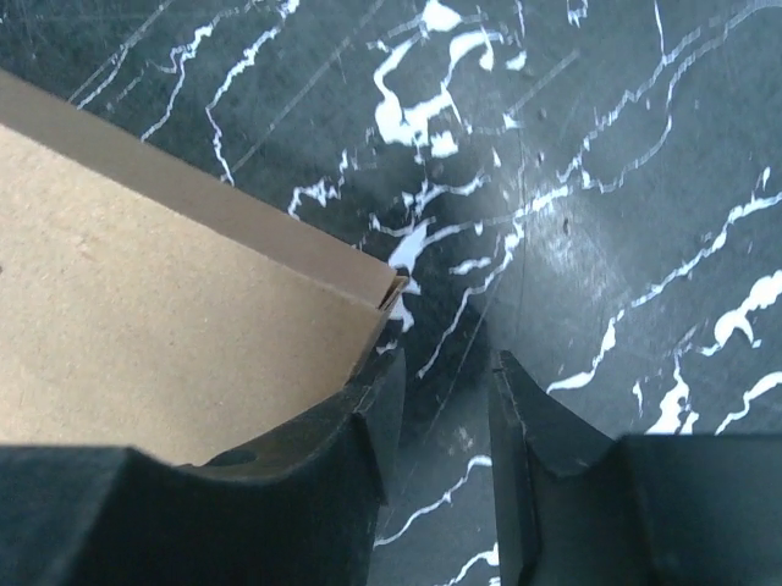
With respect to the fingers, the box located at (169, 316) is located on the left.
